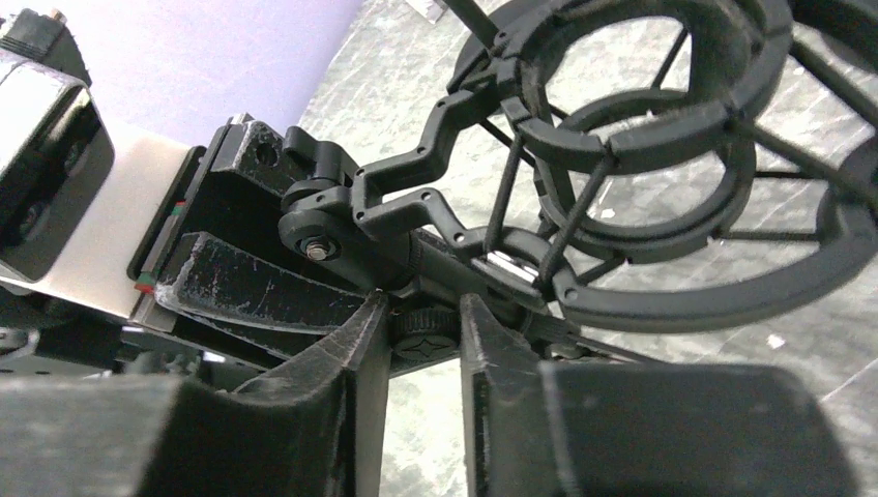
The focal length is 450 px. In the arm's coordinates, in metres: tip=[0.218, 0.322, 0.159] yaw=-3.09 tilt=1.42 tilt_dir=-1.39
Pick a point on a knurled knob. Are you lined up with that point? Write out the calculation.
Knurled knob: pixel (427, 333)
Going straight down, the gripper lands at: (429, 302)
Error right in the image ≈ 0.005 m
Error up in the image ≈ -0.012 m
Image right, in the arm's axes = (cos(yaw), sin(yaw)) = (cos(-3.09), sin(-3.09)) = (-0.999, -0.052)
Image up, in the arm's axes = (-sin(yaw), cos(yaw)) = (0.052, -0.999)
Move = error right · image right + error up · image up = 0.005 · (-0.999, -0.052) + (-0.012) · (0.052, -0.999) = (-0.006, 0.012) m
Target = tip + move = (0.218, 0.322) + (-0.006, 0.012) = (0.212, 0.334) m
Length of the move = √((-0.006)² + 0.012²) = 0.013 m
Lined up (within 0.02 m)? 0.013 < 0.02, so yes
